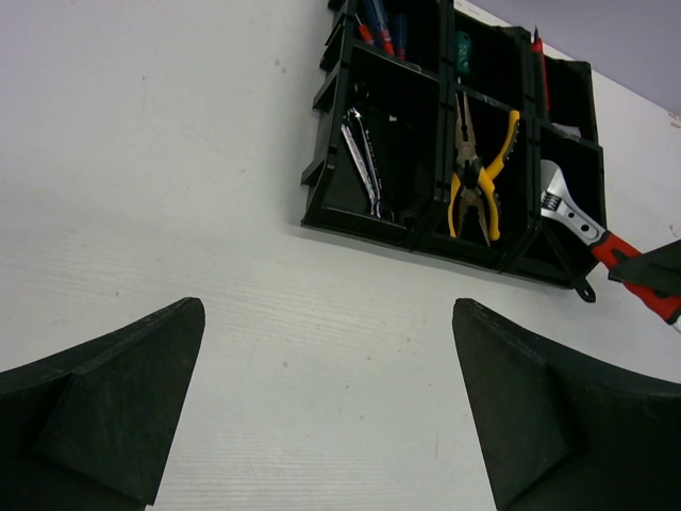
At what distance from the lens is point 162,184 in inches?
14.59

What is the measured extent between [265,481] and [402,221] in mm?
272

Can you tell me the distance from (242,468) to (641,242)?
0.67 meters

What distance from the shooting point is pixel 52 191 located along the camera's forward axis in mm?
334

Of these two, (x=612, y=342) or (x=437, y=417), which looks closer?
(x=437, y=417)

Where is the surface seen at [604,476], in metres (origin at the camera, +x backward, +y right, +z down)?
(-0.067, 0.043, 0.035)

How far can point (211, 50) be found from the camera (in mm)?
419

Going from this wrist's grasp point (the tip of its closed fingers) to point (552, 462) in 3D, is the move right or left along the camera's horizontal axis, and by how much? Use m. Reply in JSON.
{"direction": "right", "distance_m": 0.047}

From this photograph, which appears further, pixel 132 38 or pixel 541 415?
pixel 132 38

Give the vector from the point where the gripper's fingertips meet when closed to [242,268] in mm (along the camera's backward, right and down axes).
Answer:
(-234, -88, -10)

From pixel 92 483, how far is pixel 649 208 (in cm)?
83.0

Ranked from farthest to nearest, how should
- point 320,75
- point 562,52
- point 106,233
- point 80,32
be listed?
point 562,52
point 320,75
point 80,32
point 106,233

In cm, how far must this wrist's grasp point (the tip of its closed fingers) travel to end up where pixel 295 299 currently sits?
25.2

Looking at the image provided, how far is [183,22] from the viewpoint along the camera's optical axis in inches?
16.26

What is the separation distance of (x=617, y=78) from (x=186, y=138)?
74.1 cm

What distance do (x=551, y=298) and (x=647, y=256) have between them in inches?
5.69

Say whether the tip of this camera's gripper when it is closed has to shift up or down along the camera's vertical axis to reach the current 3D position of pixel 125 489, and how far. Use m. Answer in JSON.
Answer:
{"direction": "down", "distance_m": 0.037}

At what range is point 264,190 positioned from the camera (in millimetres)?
409

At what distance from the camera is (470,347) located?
130mm

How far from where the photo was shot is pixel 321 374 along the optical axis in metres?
0.39

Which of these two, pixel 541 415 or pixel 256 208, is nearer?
pixel 541 415

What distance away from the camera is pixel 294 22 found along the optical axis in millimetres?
468

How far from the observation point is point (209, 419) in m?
0.34

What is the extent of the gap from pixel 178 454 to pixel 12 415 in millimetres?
307

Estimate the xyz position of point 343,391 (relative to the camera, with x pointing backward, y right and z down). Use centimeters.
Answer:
(-39.7, 0.0, 12.4)

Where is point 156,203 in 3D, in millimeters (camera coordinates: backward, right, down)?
(-365, -165, -51)

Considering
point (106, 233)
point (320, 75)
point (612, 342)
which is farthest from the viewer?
point (612, 342)
